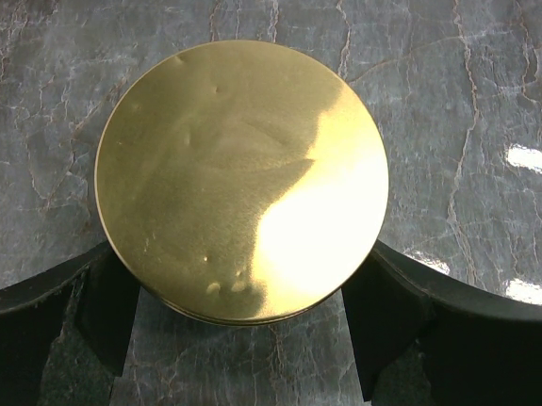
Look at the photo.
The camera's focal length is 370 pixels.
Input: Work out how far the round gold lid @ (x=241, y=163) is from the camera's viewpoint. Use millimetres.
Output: 101 mm
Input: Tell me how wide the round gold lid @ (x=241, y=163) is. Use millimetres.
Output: 80 mm
